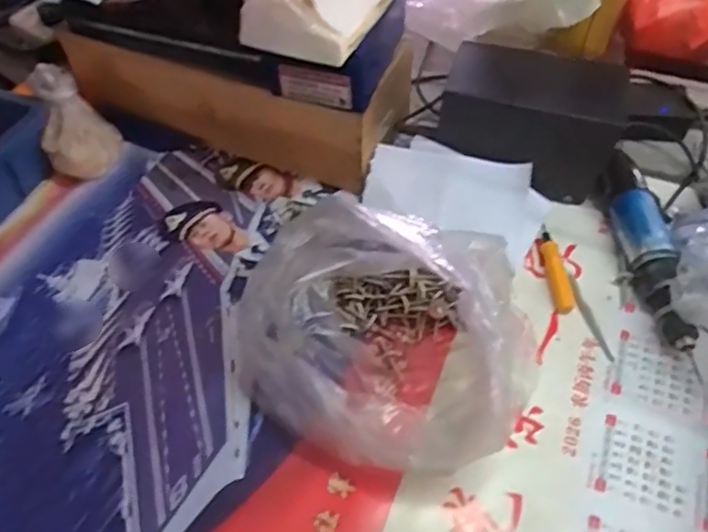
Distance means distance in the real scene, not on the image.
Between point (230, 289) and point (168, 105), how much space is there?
0.218m

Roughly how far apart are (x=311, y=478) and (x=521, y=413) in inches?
6.42

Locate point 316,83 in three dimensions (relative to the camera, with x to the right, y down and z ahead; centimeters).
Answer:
(-3.2, -15.5, 53.9)

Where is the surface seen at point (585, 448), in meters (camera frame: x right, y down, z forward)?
(0.169, 0.134, 0.461)

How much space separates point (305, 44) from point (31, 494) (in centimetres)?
38.5

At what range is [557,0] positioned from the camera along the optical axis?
691 mm

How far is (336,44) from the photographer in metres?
0.479

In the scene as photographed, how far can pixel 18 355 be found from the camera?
0.515m

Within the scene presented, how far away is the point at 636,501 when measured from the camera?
43.6 cm

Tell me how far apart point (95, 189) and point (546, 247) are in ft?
1.452

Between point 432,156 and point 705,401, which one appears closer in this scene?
point 705,401

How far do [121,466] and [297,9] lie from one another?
352mm

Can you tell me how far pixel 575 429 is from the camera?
0.470m

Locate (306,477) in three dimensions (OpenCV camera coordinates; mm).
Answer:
(-33, 149, 446)

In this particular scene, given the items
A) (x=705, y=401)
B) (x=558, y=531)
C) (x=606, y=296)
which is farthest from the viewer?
(x=606, y=296)

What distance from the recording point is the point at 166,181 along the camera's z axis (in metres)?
0.642

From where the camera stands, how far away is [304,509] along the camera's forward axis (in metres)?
0.433

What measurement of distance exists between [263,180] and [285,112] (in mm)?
86

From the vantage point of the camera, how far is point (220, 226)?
600 mm

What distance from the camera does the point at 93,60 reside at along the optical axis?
61.8 centimetres

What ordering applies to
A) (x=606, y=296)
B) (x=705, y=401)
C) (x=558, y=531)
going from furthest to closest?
(x=606, y=296) → (x=705, y=401) → (x=558, y=531)

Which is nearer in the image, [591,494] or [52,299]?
[591,494]

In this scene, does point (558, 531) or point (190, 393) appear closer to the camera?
point (558, 531)
